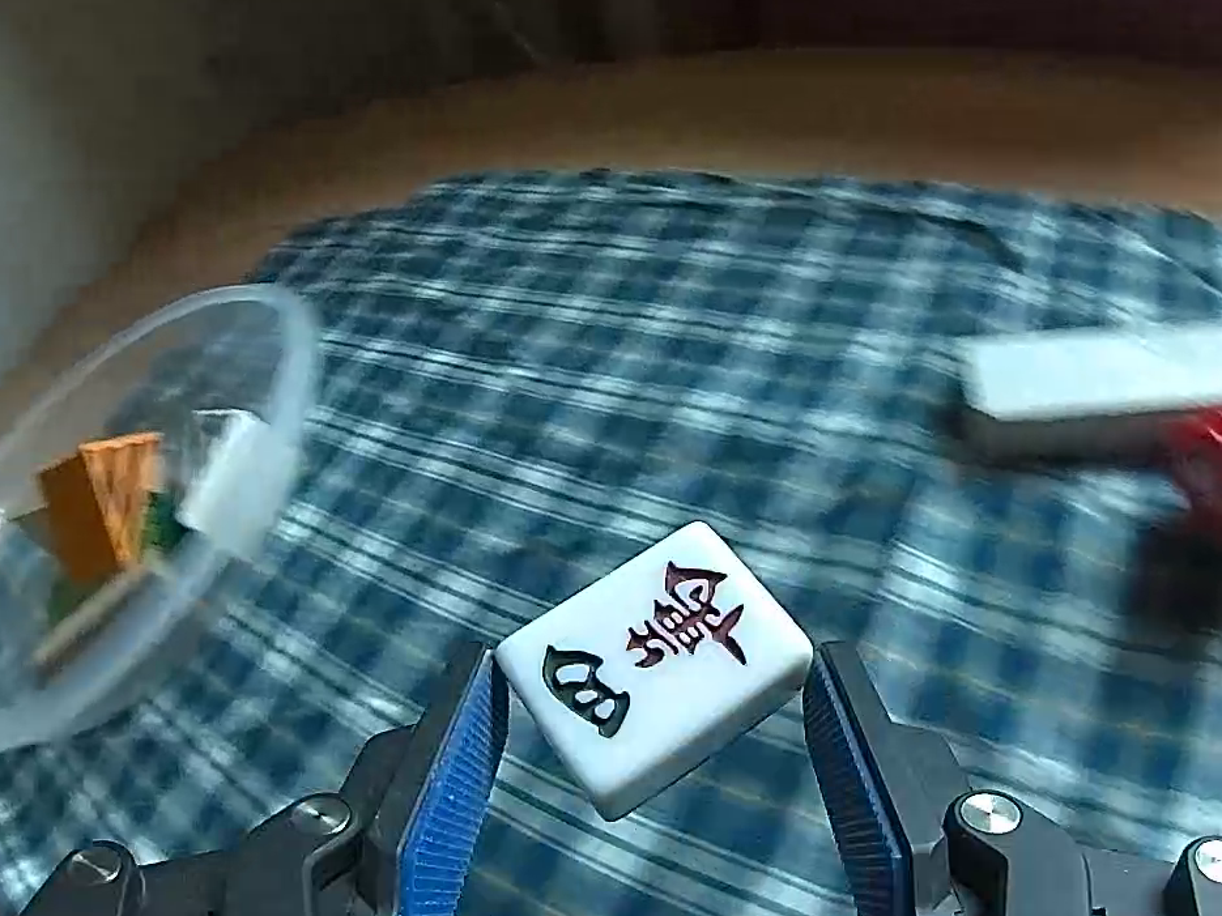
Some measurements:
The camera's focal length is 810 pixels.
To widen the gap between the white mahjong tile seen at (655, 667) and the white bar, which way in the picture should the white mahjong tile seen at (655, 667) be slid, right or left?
left
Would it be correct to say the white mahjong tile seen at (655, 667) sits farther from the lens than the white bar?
no
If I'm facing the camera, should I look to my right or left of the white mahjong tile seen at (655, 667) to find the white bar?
left
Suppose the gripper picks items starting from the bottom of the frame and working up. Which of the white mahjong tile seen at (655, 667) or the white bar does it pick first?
the white mahjong tile
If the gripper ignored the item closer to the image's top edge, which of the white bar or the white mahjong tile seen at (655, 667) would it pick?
the white mahjong tile
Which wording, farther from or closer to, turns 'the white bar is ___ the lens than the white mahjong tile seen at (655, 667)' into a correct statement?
farther from
